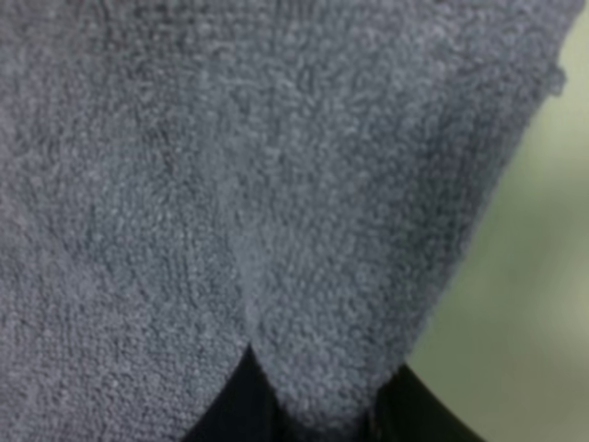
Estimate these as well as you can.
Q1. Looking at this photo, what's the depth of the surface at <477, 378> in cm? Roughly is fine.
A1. 19 cm

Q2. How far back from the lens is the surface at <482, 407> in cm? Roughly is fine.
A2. 19 cm

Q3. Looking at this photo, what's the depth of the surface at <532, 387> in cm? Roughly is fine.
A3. 19 cm

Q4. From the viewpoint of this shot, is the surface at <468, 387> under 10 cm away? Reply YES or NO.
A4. NO

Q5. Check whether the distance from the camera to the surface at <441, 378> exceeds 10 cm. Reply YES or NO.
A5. YES

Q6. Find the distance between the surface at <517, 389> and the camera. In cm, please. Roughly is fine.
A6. 19 cm

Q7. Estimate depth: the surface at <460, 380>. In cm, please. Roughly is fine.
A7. 19 cm

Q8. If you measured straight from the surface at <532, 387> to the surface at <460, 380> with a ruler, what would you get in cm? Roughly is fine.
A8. 3 cm

